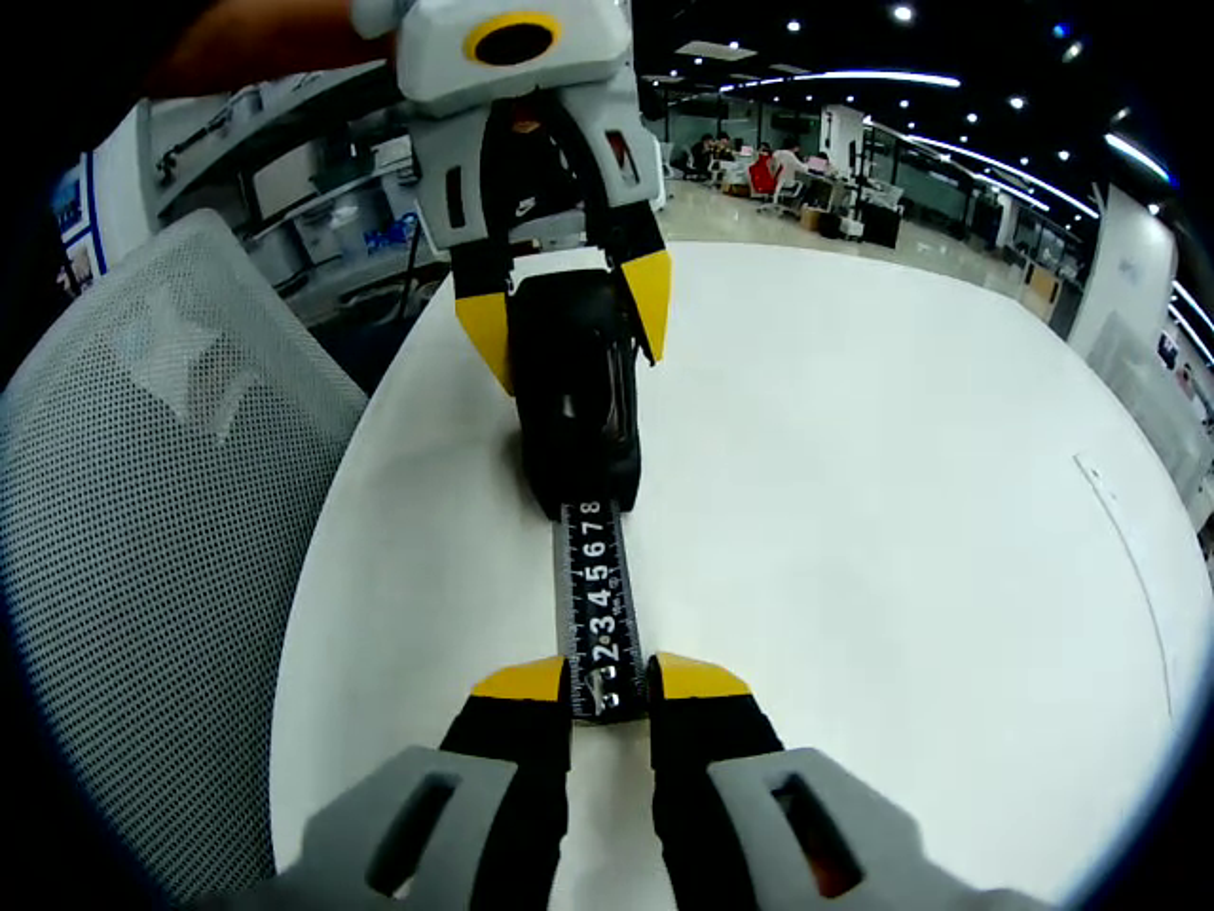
- width of the tape measure? Give it in inches.
- 1.0 inches.
